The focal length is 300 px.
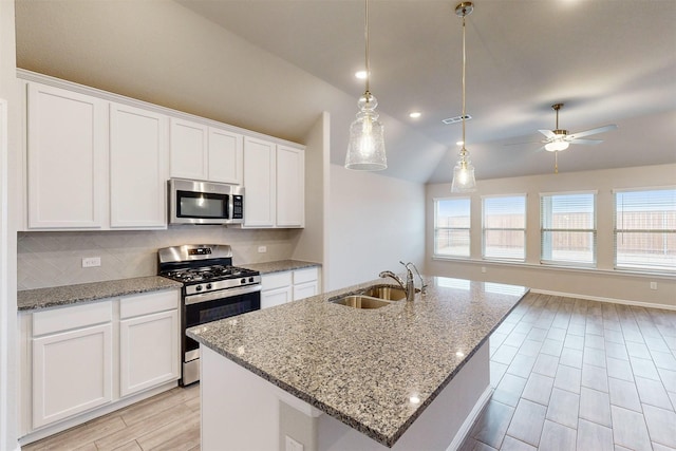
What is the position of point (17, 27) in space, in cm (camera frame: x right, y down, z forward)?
(-226, -139, 211)

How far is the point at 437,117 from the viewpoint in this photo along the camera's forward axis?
4629mm

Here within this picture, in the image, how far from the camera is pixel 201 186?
9.99 ft

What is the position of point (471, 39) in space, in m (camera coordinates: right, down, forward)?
(1.20, -1.67, 2.68)

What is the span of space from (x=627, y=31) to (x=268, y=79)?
327 cm

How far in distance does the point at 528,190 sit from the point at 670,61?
11.8ft

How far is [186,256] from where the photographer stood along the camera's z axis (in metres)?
3.21

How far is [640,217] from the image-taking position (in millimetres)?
5359

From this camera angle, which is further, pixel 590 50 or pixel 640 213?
pixel 640 213

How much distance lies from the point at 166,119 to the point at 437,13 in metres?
2.54

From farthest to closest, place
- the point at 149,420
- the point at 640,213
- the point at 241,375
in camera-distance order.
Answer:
the point at 640,213 → the point at 149,420 → the point at 241,375

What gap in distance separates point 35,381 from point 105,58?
8.04 ft

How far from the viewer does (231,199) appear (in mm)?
3305

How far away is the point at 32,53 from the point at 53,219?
126cm

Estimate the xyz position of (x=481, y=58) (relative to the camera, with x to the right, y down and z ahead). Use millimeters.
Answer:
(1431, -1668, 2984)

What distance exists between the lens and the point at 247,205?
11.6 ft

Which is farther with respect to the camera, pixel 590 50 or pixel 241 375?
pixel 590 50

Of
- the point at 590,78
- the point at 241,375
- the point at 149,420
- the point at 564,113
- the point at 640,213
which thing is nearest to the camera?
the point at 241,375

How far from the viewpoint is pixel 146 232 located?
9.81ft

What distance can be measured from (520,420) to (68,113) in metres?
4.20

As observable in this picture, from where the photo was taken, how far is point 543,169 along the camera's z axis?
239 inches

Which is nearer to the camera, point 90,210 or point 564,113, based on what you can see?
point 90,210

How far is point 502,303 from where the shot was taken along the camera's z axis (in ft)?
6.66
